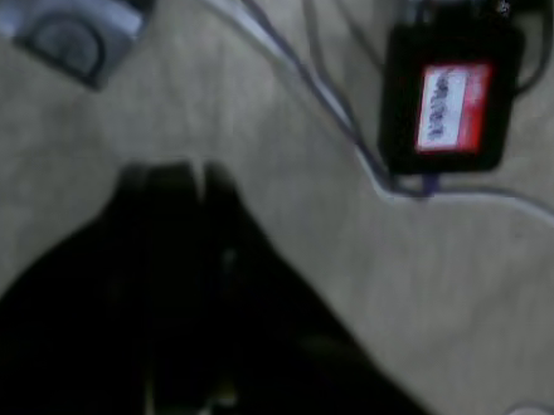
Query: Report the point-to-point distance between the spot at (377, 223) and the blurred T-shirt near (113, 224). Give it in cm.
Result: Not found.
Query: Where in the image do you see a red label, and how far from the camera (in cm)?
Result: (453, 105), 57.0cm
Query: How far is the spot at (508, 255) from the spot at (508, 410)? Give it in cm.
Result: 24.5
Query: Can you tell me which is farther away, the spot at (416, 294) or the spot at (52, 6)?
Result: spot at (416, 294)
